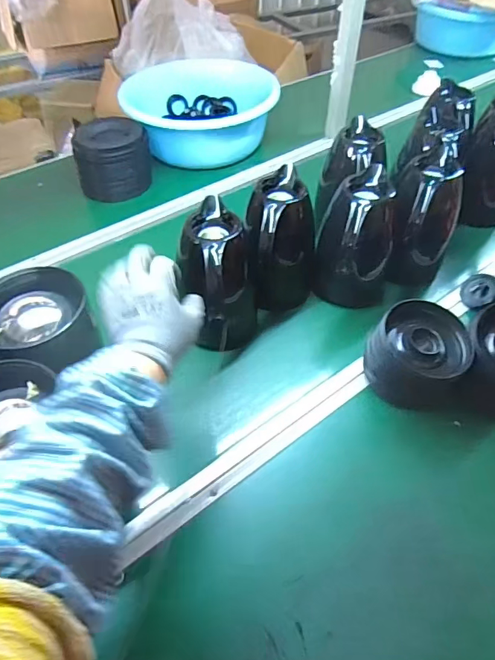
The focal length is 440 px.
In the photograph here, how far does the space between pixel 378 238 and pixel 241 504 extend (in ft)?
1.466

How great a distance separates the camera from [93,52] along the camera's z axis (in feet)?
7.394

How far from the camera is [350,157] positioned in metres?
0.784

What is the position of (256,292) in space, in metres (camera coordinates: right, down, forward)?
(0.015, -0.059, 0.695)

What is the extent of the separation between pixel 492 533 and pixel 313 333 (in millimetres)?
372

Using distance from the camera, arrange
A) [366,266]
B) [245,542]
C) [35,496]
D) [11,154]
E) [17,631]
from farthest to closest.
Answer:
[11,154], [366,266], [245,542], [35,496], [17,631]

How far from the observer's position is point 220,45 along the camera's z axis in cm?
146.9

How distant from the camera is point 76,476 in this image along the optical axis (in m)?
0.308

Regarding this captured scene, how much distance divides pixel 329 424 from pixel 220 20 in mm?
1628

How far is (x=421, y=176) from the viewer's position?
0.697 meters

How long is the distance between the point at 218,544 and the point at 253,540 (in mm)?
43

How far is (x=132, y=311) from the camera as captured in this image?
44.2 centimetres

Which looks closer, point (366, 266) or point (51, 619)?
point (51, 619)

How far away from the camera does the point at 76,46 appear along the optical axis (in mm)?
2230

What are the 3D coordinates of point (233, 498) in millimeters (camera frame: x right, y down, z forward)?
(-17, 212, 555)

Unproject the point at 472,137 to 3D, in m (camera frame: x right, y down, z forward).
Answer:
(0.445, -0.380, 0.872)

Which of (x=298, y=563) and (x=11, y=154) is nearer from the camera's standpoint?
(x=298, y=563)

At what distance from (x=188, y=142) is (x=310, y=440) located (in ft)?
2.498

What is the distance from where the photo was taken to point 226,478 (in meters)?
0.574

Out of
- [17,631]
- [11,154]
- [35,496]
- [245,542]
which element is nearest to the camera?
[17,631]

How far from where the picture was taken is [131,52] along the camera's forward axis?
1646mm

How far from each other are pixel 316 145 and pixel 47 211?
66.2 cm

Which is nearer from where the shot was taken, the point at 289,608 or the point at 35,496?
the point at 35,496
